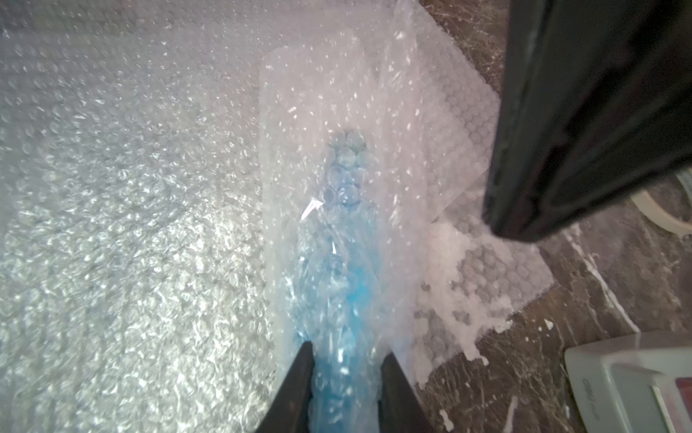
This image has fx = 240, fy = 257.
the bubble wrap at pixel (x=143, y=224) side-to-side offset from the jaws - left: 126 mm
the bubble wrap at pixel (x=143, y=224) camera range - 151 mm
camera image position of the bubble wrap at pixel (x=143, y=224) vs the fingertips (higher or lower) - higher
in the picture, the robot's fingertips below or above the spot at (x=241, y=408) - above
